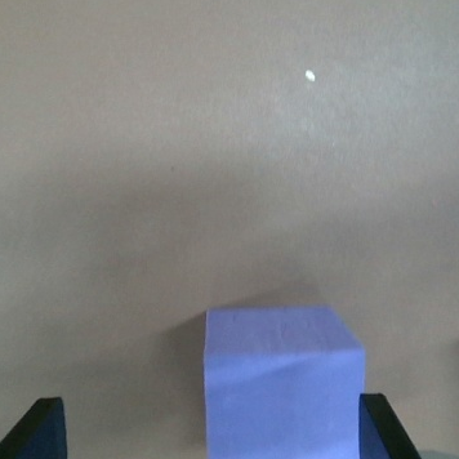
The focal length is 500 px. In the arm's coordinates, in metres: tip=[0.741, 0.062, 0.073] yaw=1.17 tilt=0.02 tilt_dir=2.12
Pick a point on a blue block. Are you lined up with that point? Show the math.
Blue block: at (284, 368)
Spot straight below the gripper: (215, 380)
Error right in the picture ≈ 0.025 m
Error up in the picture ≈ 0.004 m
Picture right, in the arm's axes = (cos(yaw), sin(yaw)) = (cos(1.17), sin(1.17)) = (0.390, 0.921)
Picture up, in the arm's axes = (-sin(yaw), cos(yaw)) = (-0.921, 0.390)
Move = error right × picture right + error up × picture up = 0.025 × (0.390, 0.921) + 0.004 × (-0.921, 0.390) = (0.006, 0.025) m
Goal = tip + move = (0.741, 0.062) + (0.006, 0.025) = (0.747, 0.087) m
Length of the move = √(0.006² + 0.025²) = 0.026 m
Lined up (within 0.02 m)? 0.026 ≥ 0.02, so no
